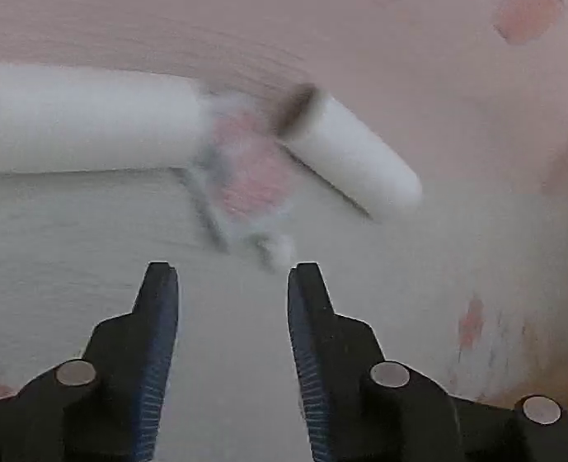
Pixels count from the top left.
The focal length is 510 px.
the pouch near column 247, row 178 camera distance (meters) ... 0.264
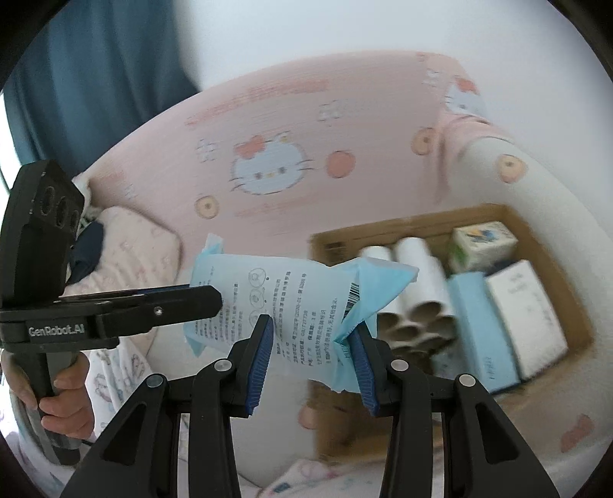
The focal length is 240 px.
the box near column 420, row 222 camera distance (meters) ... 0.271
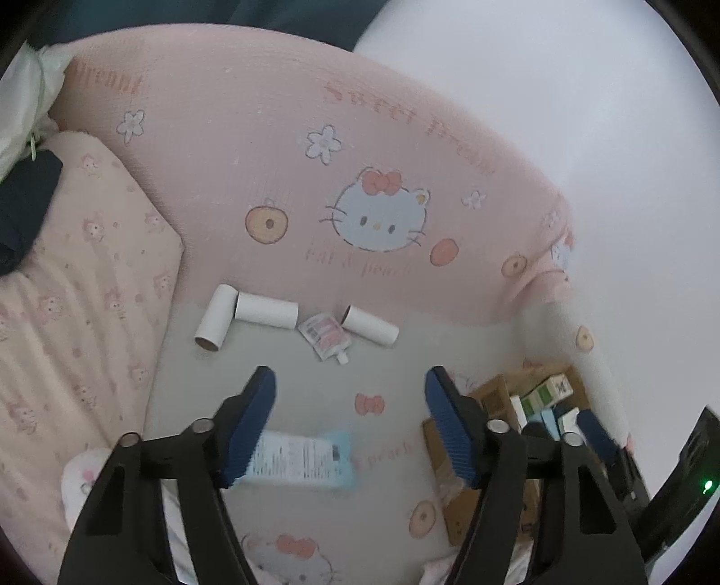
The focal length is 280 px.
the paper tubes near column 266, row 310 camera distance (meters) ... 0.421
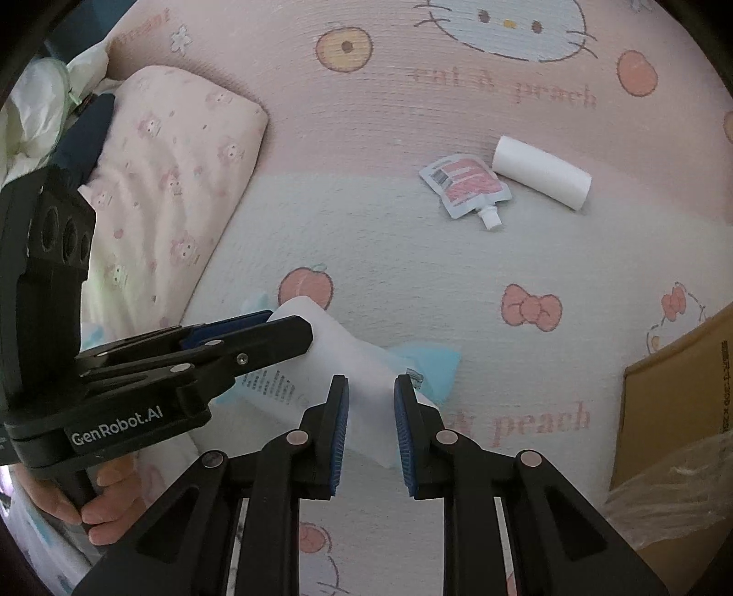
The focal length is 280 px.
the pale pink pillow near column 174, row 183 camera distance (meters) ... 0.271
